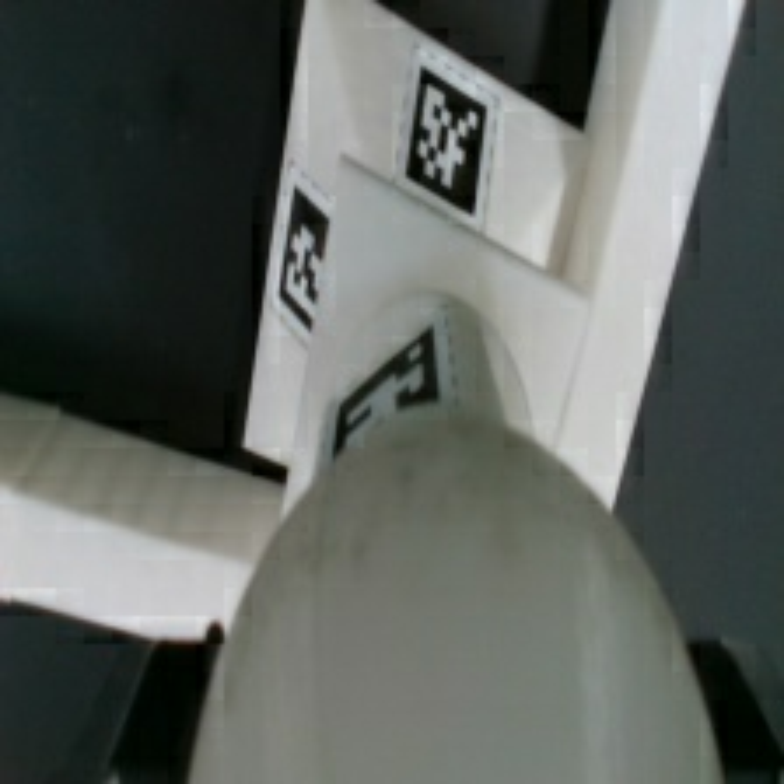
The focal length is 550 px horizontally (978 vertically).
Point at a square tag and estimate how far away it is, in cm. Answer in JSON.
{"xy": [446, 141], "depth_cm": 15.3}
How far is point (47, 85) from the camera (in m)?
0.160
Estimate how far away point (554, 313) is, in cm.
11.8
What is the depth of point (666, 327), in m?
0.189
